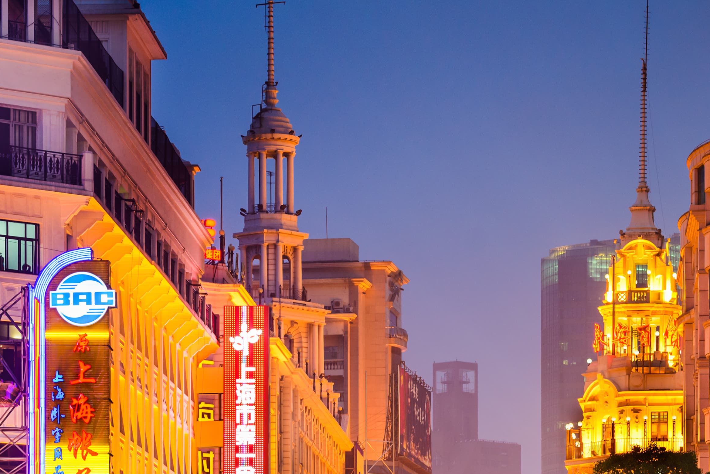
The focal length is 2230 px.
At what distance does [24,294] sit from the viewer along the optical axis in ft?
210

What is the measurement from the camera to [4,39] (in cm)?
6951

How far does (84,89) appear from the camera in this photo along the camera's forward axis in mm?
74134

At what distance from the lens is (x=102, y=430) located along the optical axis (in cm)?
5903

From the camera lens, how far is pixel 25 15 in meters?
70.9

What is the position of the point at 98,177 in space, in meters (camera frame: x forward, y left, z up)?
(75.22, 8.65, 2.02)

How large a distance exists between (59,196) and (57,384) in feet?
36.1

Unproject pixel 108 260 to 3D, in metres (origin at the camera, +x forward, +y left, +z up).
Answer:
(66.19, 7.34, -0.70)

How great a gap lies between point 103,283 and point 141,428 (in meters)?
18.4

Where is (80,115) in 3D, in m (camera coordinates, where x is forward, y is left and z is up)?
(73.47, 9.05, 4.00)

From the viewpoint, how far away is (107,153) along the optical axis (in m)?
78.4

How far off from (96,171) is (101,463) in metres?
18.6

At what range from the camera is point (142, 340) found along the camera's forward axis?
7959 centimetres

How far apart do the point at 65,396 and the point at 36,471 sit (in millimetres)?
2357

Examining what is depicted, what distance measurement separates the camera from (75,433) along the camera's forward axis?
58886mm

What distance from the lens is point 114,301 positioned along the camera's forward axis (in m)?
60.5
